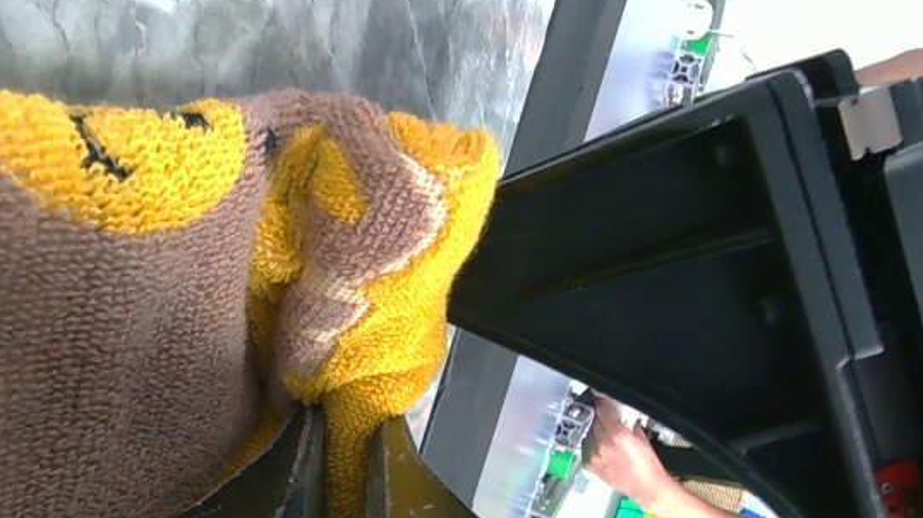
- the brown-and-yellow towel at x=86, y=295 distance (gripper tips): 7.6 cm.
